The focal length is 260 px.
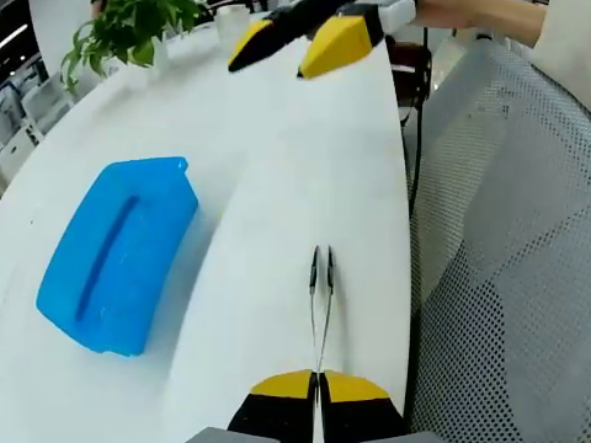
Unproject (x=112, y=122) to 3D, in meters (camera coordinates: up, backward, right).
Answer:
(0.221, -0.430, -0.398)

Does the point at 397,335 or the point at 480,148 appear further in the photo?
the point at 480,148

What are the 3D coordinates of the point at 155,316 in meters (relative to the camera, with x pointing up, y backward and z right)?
(-0.073, -0.178, -0.115)

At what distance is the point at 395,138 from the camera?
27.9 cm

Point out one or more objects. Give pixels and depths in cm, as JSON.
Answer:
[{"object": "tweezers", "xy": [330, 278], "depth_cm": 18.3}]

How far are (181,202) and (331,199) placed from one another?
0.438ft

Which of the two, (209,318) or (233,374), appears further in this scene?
(209,318)

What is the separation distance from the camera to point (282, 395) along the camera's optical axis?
0.074 metres

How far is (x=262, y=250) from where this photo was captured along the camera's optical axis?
8.06 inches

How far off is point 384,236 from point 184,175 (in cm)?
17.8

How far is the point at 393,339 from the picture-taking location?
15.2 cm

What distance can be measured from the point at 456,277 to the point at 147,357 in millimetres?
269

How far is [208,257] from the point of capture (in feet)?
0.676

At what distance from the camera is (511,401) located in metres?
0.102

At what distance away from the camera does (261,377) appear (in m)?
0.147

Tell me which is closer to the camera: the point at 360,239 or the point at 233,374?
the point at 233,374

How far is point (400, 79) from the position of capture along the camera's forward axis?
87.7cm

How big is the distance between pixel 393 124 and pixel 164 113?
0.373 metres
